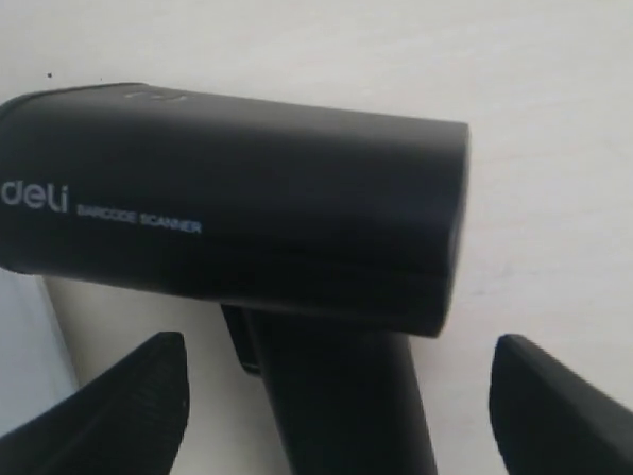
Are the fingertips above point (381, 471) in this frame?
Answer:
yes
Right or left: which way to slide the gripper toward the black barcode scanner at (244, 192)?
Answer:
left
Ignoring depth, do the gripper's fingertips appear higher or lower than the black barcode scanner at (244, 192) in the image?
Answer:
lower
